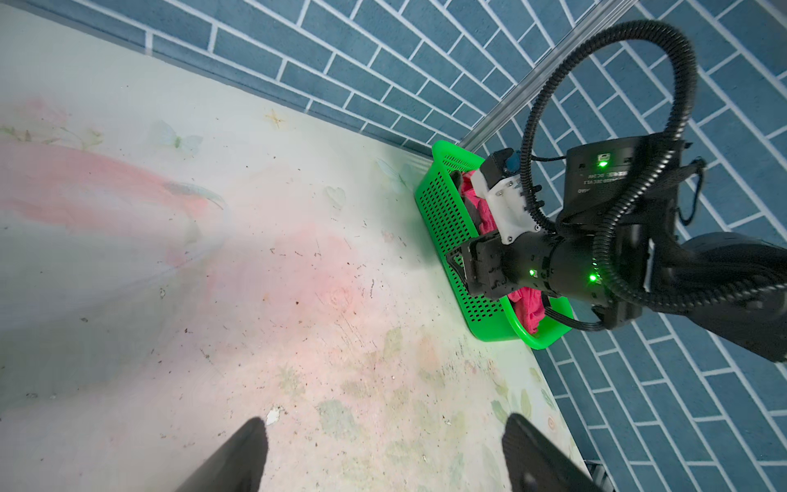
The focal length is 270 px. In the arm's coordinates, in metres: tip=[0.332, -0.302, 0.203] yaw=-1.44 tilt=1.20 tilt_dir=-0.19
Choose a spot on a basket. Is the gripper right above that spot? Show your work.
Basket: at (493, 323)
Going straight down, the gripper lands at: (227, 458)
Gap right in the picture: about 0.324 m
Gap up in the picture: about 0.169 m
Picture right, in the arm's axes = (cos(yaw), sin(yaw)) = (cos(-1.44), sin(-1.44)) = (0.130, -0.991)
Picture up, in the arm's axes = (-sin(yaw), cos(yaw)) = (0.991, 0.130)
Move = gap right * picture right + gap up * picture up = 0.324 * (0.130, -0.991) + 0.169 * (0.991, 0.130) = (0.210, -0.299) m
New position = tip + move = (0.332, -0.302) + (0.210, -0.299) = (0.542, -0.601) m
Length of the move = sqrt(0.210^2 + (-0.299)^2) = 0.365 m
Lined up (within 0.02 m)? 0.365 >= 0.02, so no
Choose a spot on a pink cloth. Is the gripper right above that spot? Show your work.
Pink cloth: at (526, 299)
Going straight down, the gripper lands at: (227, 458)
Gap right in the picture: about 0.327 m
Gap up in the picture: about 0.184 m
Picture right, in the arm's axes = (cos(yaw), sin(yaw)) = (cos(-1.44), sin(-1.44)) = (0.130, -0.991)
Picture up, in the arm's axes = (-sin(yaw), cos(yaw)) = (0.991, 0.130)
Move = gap right * picture right + gap up * picture up = 0.327 * (0.130, -0.991) + 0.184 * (0.991, 0.130) = (0.225, -0.300) m
New position = tip + move = (0.332, -0.302) + (0.225, -0.300) = (0.557, -0.602) m
Length of the move = sqrt(0.225^2 + (-0.300)^2) = 0.375 m
Lined up (within 0.02 m)? 0.375 >= 0.02, so no
